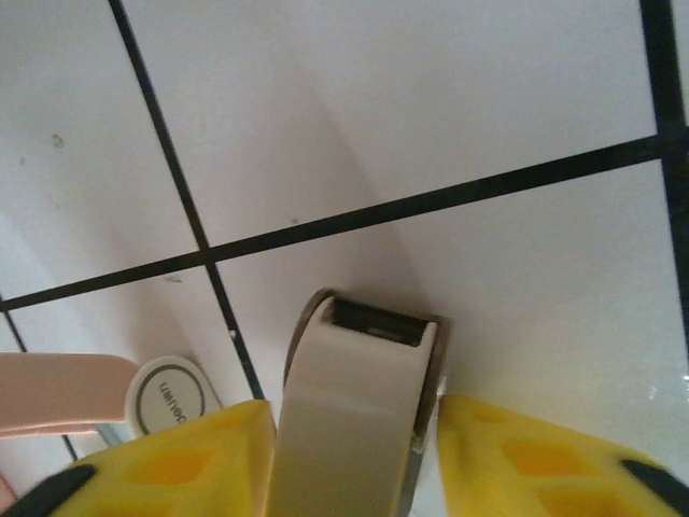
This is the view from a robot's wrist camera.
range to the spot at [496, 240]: 83 millimetres.
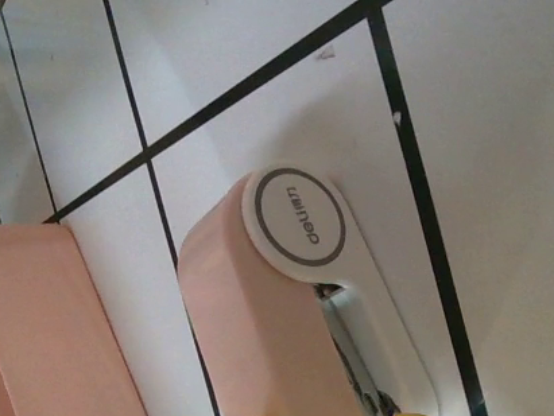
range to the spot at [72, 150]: 227 millimetres.
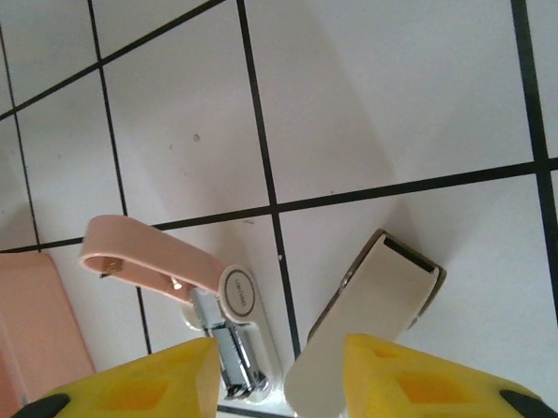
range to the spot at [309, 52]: 154 millimetres.
